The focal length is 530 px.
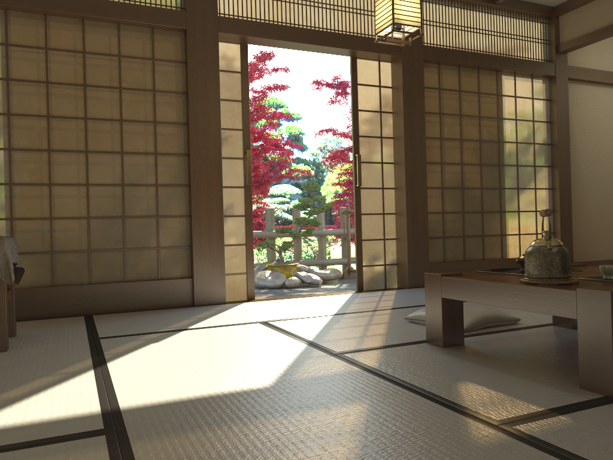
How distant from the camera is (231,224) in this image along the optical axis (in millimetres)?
4580

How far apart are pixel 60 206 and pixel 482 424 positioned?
3430 millimetres

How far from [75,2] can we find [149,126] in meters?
1.01

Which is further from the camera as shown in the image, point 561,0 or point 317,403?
point 561,0

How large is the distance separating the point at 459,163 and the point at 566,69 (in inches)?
72.0

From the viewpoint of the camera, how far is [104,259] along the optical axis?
160 inches

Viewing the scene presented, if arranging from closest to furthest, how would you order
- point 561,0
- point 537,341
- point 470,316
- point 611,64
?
point 537,341 < point 470,316 < point 561,0 < point 611,64

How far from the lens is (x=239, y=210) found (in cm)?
461

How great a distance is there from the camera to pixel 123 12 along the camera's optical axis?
405 centimetres

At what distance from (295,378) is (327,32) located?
11.7 ft

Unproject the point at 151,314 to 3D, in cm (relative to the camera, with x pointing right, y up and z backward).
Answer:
(-113, -61, -388)

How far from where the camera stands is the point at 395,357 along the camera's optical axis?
7.79ft

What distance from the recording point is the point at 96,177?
4039mm

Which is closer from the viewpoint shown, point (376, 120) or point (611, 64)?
point (376, 120)

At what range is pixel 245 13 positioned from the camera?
4.54 meters

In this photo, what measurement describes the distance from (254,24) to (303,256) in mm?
7365

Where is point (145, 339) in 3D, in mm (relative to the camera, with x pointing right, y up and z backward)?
(-890, -606, -2927)

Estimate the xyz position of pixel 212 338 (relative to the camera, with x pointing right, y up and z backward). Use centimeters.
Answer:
(-51, -60, -291)

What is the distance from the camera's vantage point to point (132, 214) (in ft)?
13.6

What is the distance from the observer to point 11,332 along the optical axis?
312 centimetres

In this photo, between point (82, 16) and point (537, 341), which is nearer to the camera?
point (537, 341)

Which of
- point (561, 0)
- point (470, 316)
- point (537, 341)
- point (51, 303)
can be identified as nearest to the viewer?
point (537, 341)

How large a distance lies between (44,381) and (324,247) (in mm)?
5823
